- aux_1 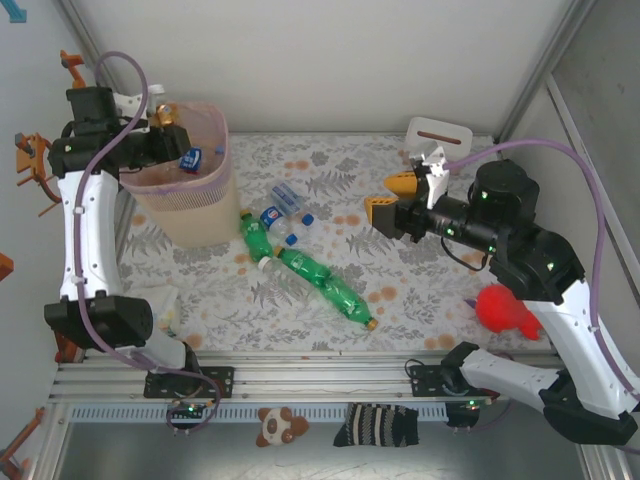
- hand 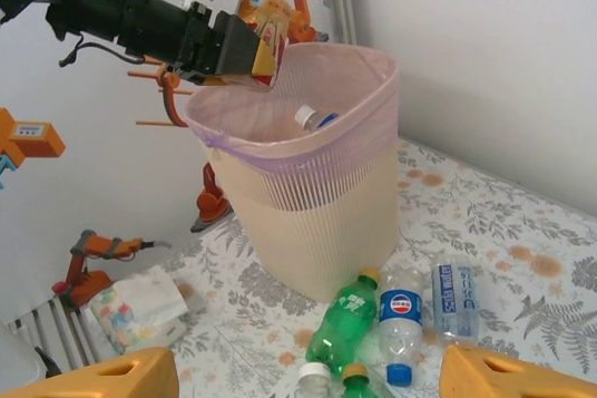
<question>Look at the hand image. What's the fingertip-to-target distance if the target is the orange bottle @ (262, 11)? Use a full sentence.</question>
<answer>The Euclidean distance from the gripper fingertips to the orange bottle @ (262, 11) is 43.4 cm.</answer>
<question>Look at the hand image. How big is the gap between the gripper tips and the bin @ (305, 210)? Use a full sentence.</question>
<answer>The bin @ (305, 210) lies roughly 43.4 cm from the fingertips.</answer>
